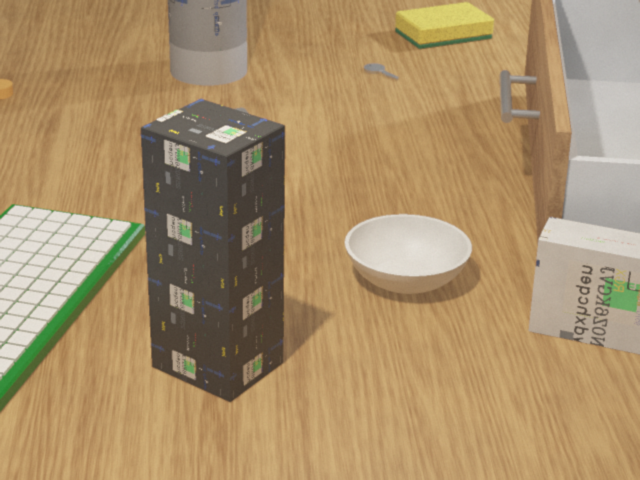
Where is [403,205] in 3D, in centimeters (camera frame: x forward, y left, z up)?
(128.8, -7.9, 3.2)

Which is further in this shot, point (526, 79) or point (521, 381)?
point (526, 79)

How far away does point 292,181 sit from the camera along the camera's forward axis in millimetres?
1327

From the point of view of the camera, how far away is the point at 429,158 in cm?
137.9

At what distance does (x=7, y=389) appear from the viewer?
993 mm

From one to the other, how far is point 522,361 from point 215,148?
1.017 ft

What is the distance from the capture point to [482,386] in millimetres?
1029

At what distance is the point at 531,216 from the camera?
1.273 m

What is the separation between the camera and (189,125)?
0.949 meters

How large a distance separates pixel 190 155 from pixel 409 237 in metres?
0.321

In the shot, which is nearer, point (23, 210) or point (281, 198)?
point (281, 198)

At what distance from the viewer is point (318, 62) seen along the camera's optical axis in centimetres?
160.4

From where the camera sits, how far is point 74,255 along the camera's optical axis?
115.7 cm

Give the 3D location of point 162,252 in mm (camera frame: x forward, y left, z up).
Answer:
(984, 113, -9)

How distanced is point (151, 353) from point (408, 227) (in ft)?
0.912

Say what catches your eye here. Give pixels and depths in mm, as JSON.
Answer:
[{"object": "box", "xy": [215, 245], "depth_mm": 948}, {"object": "key", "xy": [378, 70], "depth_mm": 1577}]

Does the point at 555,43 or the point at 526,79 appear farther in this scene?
the point at 526,79

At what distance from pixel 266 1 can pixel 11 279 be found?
0.772 m
